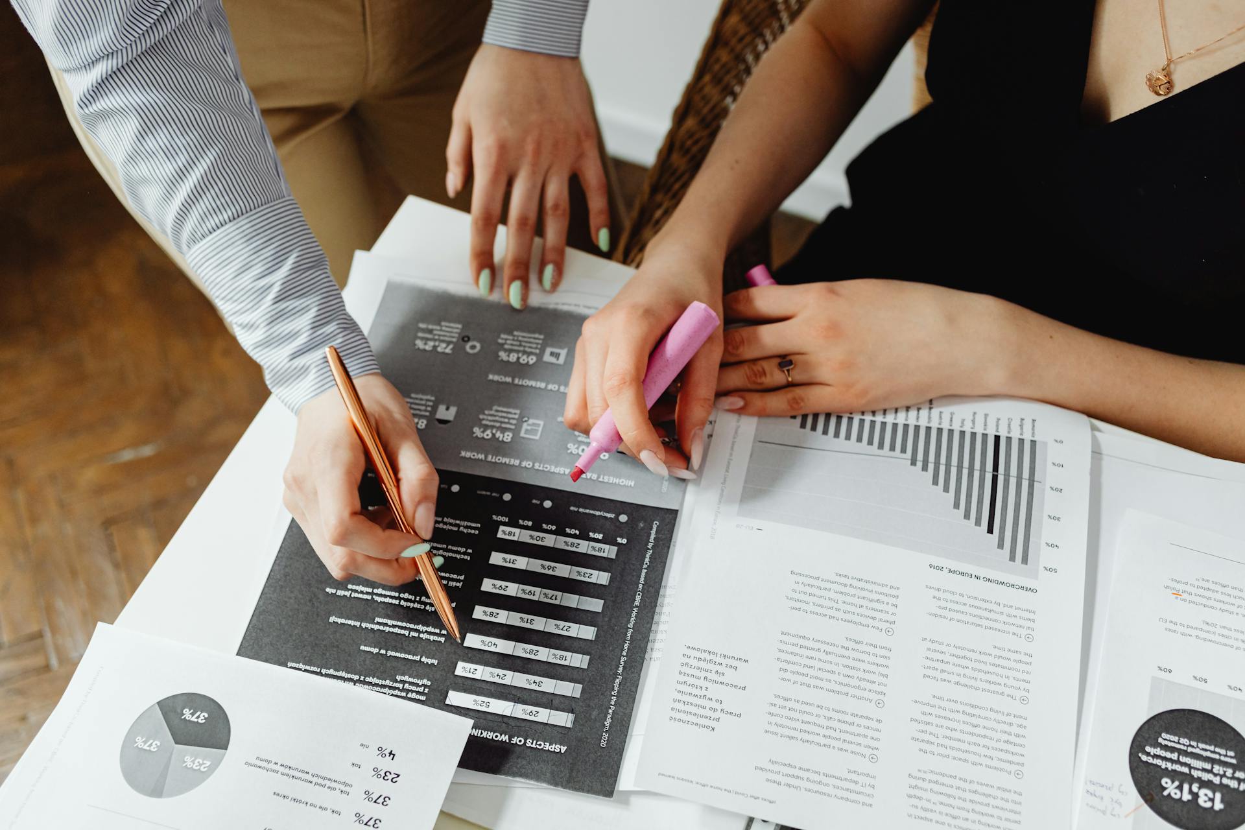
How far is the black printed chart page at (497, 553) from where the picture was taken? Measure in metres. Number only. 0.532
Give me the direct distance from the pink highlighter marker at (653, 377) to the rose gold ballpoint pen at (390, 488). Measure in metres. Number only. 0.141
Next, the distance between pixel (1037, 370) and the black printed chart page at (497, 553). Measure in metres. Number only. 0.297
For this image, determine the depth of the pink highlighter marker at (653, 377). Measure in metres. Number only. 0.543
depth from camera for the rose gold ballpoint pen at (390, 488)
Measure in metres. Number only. 0.523
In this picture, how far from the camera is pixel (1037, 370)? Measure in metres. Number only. 0.567
